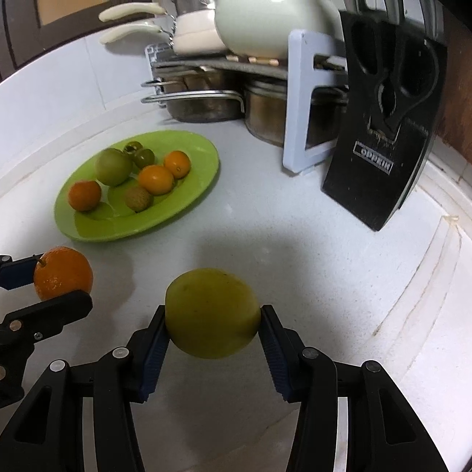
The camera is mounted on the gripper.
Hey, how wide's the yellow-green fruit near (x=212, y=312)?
4.5 cm
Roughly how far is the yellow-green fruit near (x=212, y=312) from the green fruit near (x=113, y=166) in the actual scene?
21.8 cm
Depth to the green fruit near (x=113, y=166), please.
23.0 cm
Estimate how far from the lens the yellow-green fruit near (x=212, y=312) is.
9.4 cm
